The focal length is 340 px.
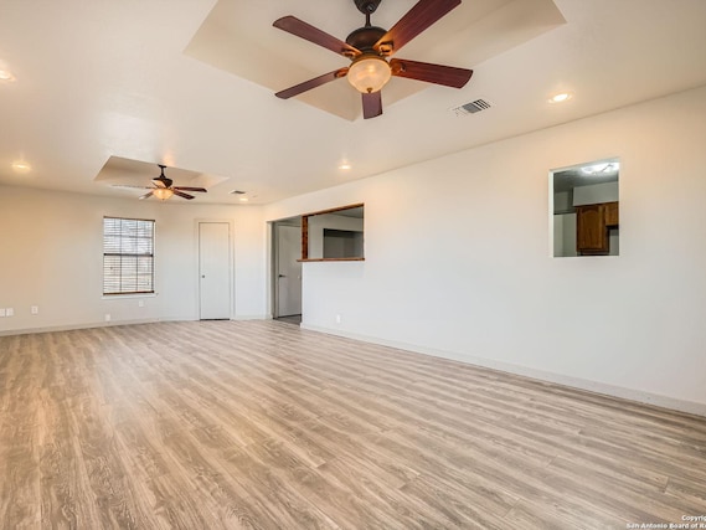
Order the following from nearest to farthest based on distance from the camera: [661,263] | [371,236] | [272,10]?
[272,10]
[661,263]
[371,236]

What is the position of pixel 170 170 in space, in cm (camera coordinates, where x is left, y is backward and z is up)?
(330, -599, 170)

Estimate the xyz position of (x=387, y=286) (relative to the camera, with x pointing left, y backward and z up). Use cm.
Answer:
(-52, -522, -32)

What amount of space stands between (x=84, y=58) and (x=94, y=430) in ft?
8.64

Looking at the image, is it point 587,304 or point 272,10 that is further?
point 587,304

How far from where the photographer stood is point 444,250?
14.8 feet

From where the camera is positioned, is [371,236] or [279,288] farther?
[279,288]

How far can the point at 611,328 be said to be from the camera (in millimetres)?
3269

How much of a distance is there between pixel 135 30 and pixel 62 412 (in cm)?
292

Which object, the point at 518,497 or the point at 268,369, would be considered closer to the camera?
the point at 518,497

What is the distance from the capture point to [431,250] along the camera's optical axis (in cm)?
466

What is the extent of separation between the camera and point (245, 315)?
309 inches

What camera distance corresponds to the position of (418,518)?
5.34 feet

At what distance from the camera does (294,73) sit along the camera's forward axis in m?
2.78

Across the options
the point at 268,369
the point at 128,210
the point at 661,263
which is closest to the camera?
the point at 661,263

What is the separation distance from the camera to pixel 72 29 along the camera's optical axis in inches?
77.6

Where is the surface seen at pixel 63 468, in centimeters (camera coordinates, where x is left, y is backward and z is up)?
(171, -193, -120)

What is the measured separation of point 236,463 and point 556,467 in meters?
1.92

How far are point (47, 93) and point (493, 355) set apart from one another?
502 cm

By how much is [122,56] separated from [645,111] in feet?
13.9

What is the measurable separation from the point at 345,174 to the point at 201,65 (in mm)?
3145

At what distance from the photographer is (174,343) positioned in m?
5.30

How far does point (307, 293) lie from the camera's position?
6.75m
